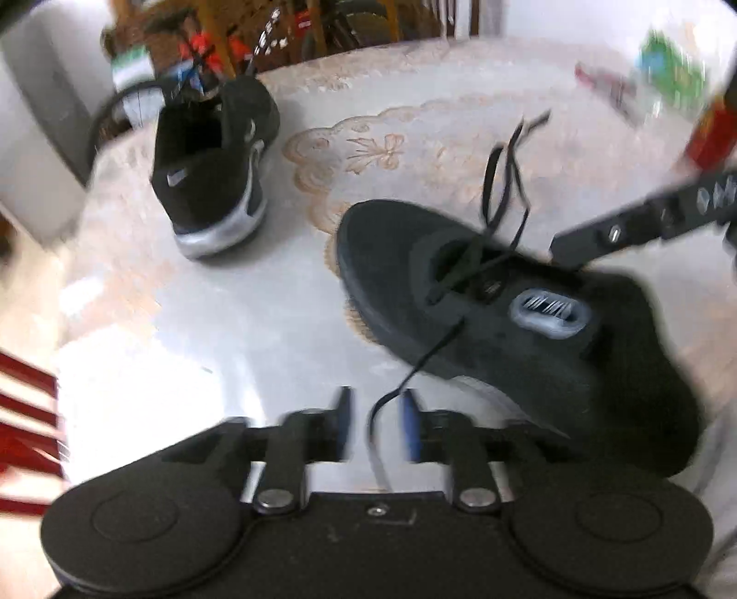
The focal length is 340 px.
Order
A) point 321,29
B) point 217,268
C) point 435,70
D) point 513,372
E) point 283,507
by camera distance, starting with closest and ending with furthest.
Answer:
1. point 283,507
2. point 513,372
3. point 217,268
4. point 435,70
5. point 321,29

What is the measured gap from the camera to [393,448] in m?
0.23

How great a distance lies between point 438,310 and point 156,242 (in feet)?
1.02

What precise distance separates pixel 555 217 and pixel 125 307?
0.45m

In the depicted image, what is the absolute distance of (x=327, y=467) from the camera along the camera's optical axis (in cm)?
22.2

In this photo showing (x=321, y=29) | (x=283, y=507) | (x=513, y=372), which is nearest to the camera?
(x=283, y=507)

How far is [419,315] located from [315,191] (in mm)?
199

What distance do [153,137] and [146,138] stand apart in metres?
0.02

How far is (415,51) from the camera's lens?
485 mm

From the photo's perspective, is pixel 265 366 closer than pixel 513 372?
No

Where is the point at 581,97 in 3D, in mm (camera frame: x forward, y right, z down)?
(424, 354, -377)

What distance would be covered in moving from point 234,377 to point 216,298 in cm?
7.7

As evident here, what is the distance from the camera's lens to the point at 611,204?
1.042ft

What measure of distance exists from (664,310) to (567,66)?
1.846ft

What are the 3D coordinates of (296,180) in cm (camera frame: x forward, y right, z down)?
(33.9, -8.6, -14.4)

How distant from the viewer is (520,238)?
0.30 metres

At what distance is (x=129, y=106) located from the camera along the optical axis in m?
1.03

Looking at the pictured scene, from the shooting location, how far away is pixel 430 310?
0.20m

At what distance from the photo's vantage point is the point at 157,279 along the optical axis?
29.4 centimetres

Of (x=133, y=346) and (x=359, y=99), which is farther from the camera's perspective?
(x=359, y=99)

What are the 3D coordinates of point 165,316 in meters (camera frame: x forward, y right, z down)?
(0.276, -0.196, 0.001)

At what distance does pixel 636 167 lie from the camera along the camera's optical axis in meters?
0.35

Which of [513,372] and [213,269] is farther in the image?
[213,269]
